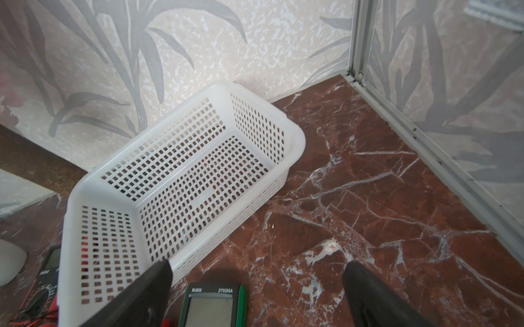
Query: Give me the side offset to the dark green multimeter, measured from the fingertips. Answer in centimetres. Count right as positive.
Result: -5.3
Query: Is the white basket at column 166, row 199 right of the gripper or left of it?
Result: left
Query: How far ahead of your fingertips is the white basket, counting only the way the gripper faces? Answer in centimetres.
Result: 24.9
Query: Would a 20 cm advance of the TCP along its approach vector fall short of the dark green multimeter? Return a boolean.
Result: False
Query: Which direction along the image's vertical axis must the gripper shift to point at the dark green multimeter?
Result: down
